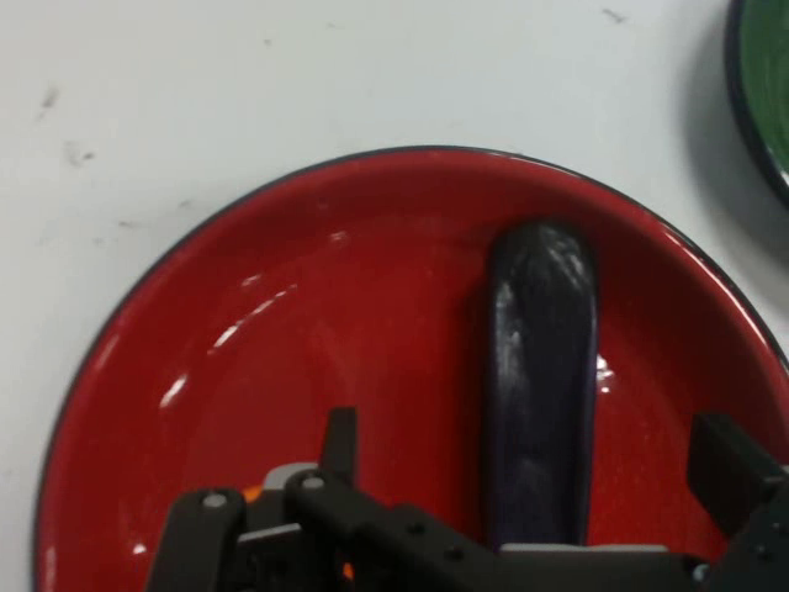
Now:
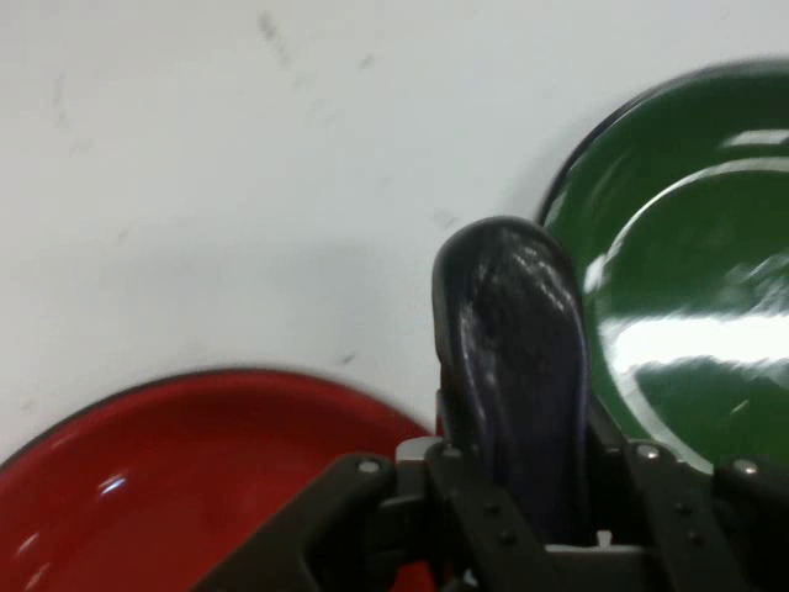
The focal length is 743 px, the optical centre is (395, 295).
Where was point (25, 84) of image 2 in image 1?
out of view
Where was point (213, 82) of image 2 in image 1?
out of view
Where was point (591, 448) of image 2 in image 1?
on the gripper
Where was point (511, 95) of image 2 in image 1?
out of view
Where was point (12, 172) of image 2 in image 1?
out of view
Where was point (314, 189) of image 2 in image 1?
out of view
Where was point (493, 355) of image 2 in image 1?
moved
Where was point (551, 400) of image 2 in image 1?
moved
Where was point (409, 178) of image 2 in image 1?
out of view
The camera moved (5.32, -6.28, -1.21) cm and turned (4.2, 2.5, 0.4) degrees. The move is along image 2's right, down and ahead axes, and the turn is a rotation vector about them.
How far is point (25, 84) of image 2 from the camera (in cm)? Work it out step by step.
Match in image 1: out of view, so can't triangulate
Depth ≈ 37.7 cm
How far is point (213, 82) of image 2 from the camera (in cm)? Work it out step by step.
Match in image 1: out of view, so can't triangulate
Depth ≈ 36.9 cm
